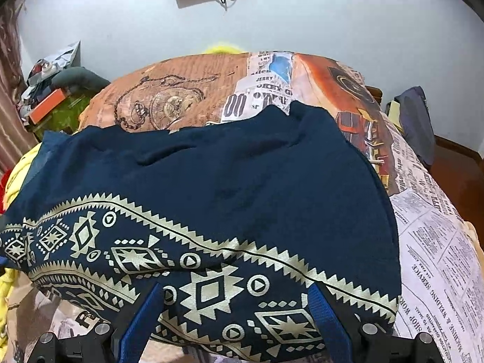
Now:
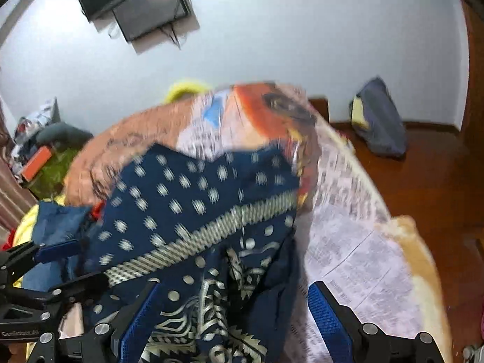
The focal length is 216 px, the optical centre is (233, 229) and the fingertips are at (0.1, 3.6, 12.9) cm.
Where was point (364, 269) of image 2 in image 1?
[460, 263]
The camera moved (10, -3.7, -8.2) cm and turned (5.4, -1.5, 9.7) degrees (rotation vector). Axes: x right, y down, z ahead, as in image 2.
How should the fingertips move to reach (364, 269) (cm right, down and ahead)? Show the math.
Match in image 1: (460, 263)
Lens distortion: too large to triangulate
Estimated depth ≈ 19.9 cm
Right of the camera ≈ 14.2 cm
Down from the camera ≈ 4.3 cm
Offset = (right, down, depth) - fingertips = (14.2, 4.3, 19.9) - (0.1, 3.6, 12.9) = (14.1, 0.7, 7.0) cm
Would closing now pinch that exact spot? no
